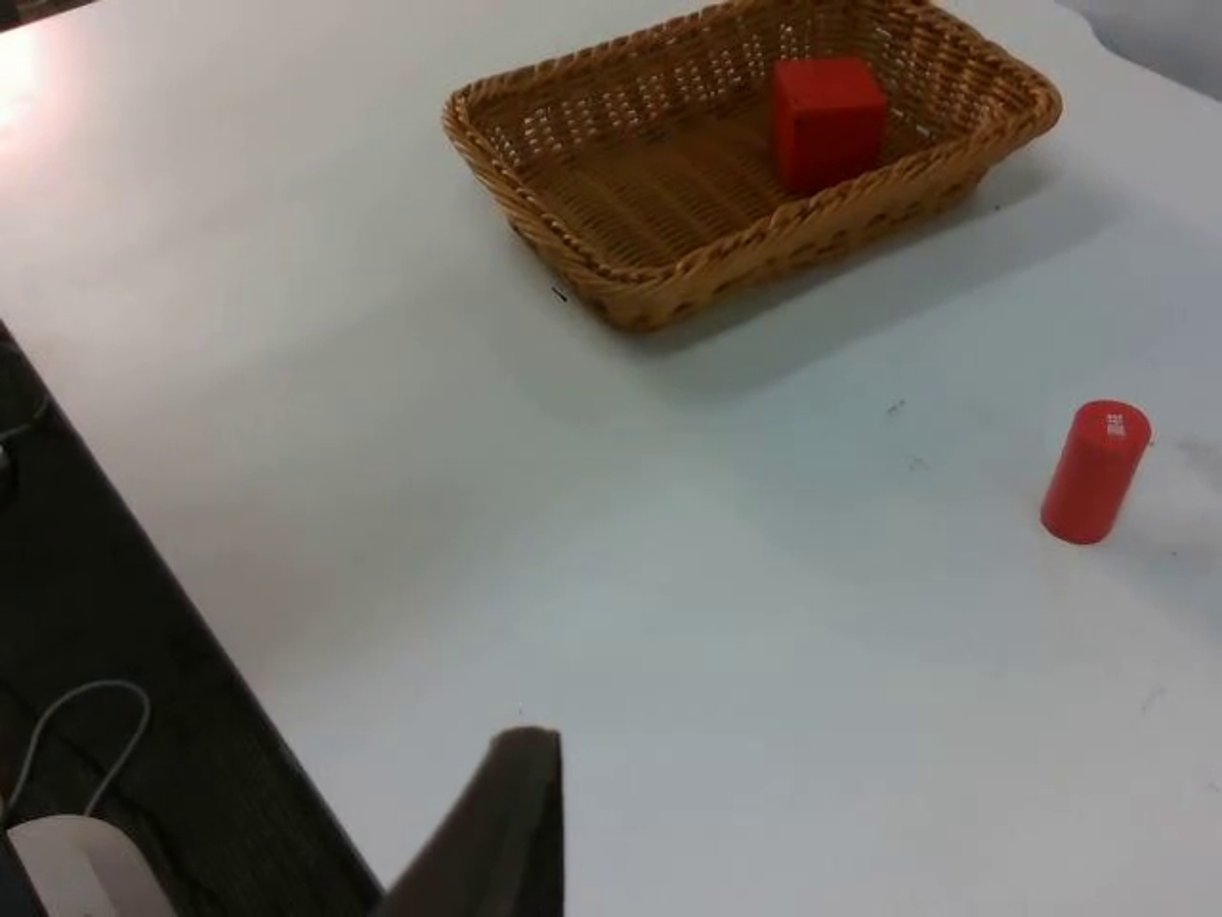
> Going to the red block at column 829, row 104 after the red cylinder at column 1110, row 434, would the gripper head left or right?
Left
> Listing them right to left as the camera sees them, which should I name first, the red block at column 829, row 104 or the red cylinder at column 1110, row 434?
The red cylinder
